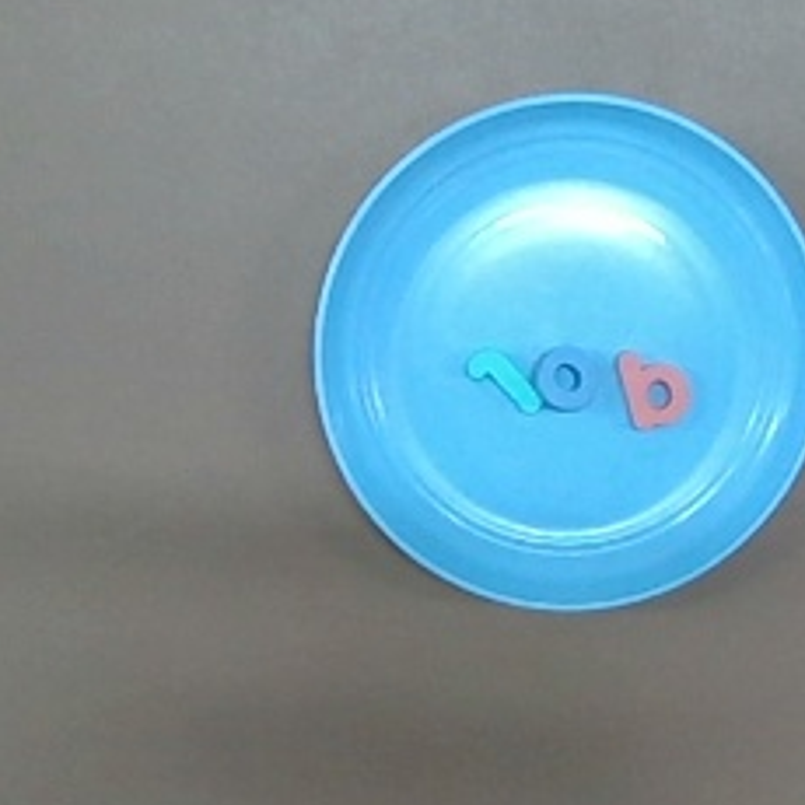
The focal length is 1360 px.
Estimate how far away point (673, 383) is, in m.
0.54
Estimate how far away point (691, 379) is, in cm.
54.1
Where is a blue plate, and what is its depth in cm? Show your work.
Position in the image: (432, 474)
Edge pixels: (572, 96), (572, 610)
Size in the image = 610 - 96 = 514 px
True size ≈ 19.8 cm
Distance from the camera = focal length · true size / size in the image = 1360 · 19.8 / 514 = 52.4 cm
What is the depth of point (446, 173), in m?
0.51
